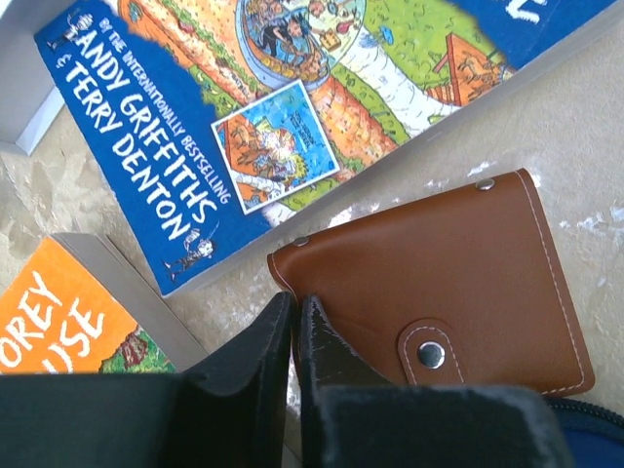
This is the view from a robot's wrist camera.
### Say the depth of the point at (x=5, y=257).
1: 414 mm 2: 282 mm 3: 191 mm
3: 191 mm

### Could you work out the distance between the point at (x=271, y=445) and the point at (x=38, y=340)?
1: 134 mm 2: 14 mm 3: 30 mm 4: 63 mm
1: 134 mm

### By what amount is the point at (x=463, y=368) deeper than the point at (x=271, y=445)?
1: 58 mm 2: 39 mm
1: 58 mm

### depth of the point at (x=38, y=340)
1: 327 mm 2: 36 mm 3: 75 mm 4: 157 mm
4: 157 mm

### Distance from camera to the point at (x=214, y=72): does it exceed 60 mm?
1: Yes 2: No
1: Yes

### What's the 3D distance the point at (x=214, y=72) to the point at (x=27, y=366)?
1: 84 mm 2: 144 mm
2: 144 mm

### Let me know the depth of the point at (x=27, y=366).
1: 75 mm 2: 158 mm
2: 158 mm

